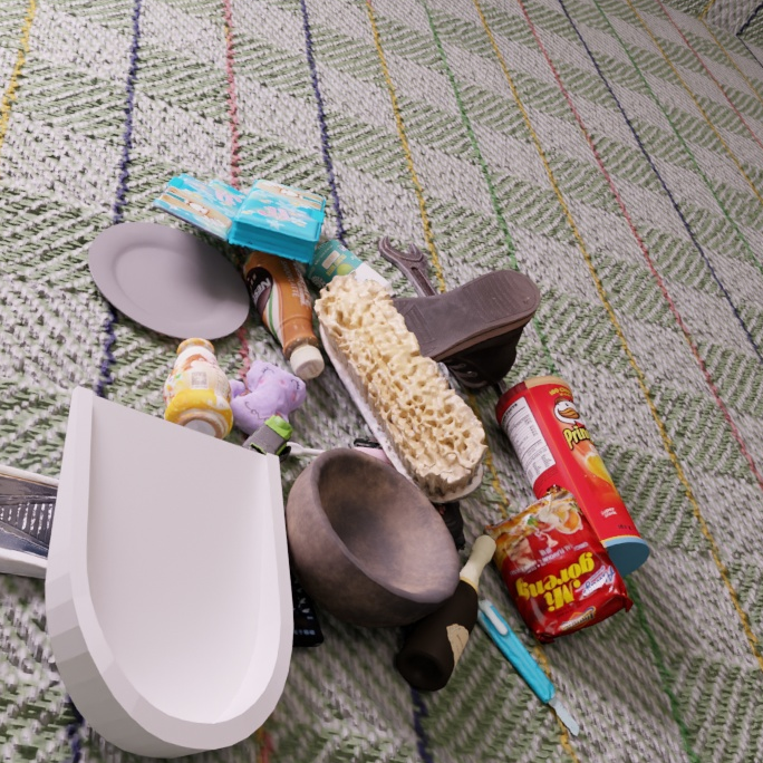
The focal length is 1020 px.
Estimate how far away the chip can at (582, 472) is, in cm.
106.9
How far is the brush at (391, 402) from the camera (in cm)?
100.8
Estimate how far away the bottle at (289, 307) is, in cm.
108.6
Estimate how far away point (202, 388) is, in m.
0.914
